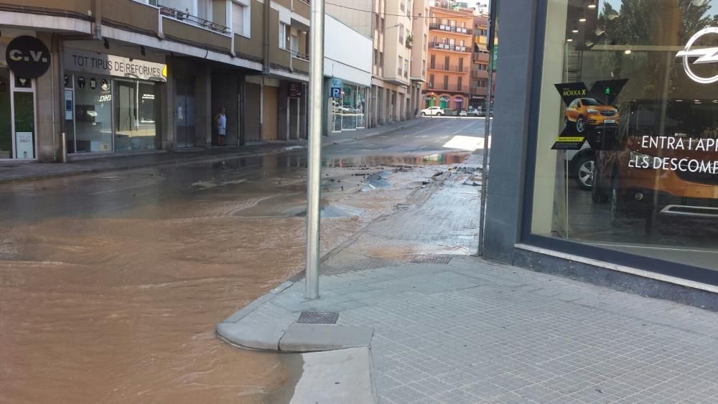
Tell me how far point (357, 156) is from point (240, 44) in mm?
7731

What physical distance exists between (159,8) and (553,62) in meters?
17.0

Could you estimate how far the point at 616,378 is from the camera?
3840mm

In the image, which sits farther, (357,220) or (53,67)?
(53,67)

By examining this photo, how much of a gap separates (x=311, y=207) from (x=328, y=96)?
119 feet

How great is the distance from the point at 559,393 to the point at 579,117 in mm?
3777

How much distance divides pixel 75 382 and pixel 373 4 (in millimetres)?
52100

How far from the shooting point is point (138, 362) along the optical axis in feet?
14.2

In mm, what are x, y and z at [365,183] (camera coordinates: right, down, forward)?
(162, -497, 15383)

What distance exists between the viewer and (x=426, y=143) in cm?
3459

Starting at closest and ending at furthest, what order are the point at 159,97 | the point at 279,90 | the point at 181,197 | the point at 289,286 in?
the point at 289,286 → the point at 181,197 → the point at 159,97 → the point at 279,90

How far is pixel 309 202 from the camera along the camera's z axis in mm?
5289

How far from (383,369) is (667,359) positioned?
6.73 ft

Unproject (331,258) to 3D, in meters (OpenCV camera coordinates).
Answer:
(-0.35, 0.72, 7.32)

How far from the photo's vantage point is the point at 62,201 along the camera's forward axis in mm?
11336

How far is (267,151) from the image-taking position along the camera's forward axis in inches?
1055

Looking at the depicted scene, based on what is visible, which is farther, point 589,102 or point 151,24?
point 151,24

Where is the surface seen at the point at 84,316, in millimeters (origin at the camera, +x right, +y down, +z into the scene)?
(-2484, 1032, 5230)

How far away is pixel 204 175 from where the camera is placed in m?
16.8

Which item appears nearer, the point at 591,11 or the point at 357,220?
the point at 591,11

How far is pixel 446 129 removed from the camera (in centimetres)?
5069

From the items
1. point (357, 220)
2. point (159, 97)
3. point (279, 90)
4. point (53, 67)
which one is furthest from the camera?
point (279, 90)

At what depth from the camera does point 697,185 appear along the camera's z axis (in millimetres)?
5816
